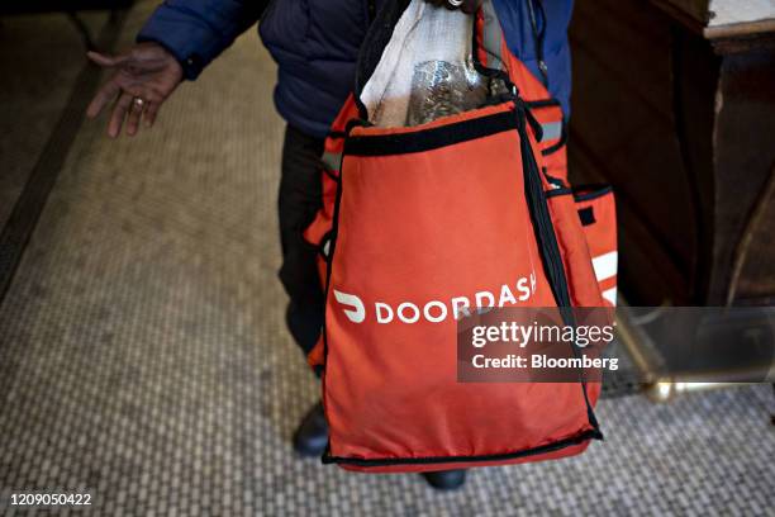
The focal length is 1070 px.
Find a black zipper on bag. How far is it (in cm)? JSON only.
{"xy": [547, 236], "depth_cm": 160.9}
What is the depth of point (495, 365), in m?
1.610
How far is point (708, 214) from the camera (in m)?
2.074
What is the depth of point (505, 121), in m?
1.540
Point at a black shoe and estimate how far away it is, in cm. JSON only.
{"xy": [312, 432], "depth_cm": 221.8}
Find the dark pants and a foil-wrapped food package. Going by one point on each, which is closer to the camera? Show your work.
Dark pants: pixel (290, 235), depth: about 202.5 cm
Foil-wrapped food package: pixel (445, 90), depth: about 162.3 cm
Compare the depths: 162.3 < 202.5
Closer to the camera: foil-wrapped food package
